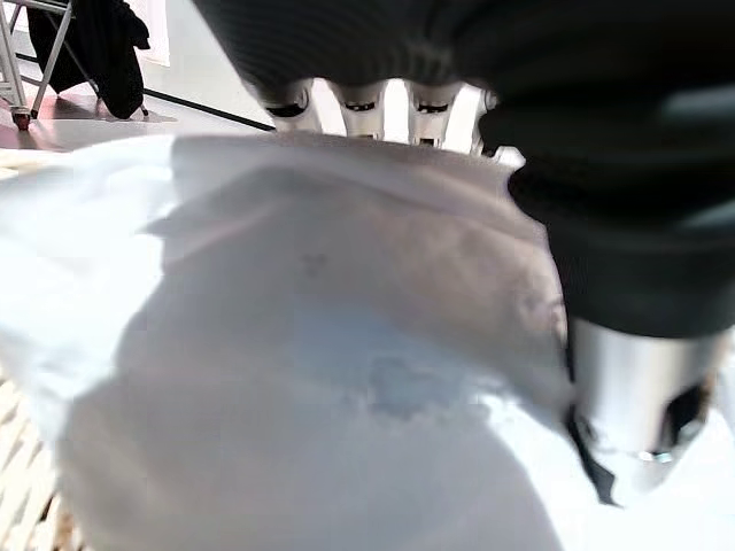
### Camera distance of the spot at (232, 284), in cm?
Estimated at 11.7 centimeters.

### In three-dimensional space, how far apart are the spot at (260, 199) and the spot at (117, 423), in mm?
79 millimeters

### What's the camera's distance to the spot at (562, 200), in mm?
The camera is 67 millimeters from the spot at (562, 200).

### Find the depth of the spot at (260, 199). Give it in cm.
The spot at (260, 199) sits about 12.2 centimeters away.

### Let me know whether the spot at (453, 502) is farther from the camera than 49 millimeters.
yes

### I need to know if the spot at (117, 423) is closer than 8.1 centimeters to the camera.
no

